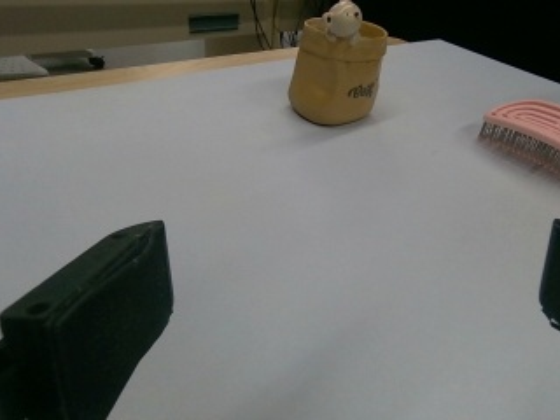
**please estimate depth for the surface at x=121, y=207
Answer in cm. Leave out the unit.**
24.1

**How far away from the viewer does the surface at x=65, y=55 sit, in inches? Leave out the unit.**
72.5

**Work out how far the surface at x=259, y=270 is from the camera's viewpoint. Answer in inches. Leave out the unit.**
8.1

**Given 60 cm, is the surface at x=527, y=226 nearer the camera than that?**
Yep

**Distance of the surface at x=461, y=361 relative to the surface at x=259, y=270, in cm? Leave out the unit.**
10.9

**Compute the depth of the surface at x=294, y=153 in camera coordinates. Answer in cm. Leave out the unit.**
30.5

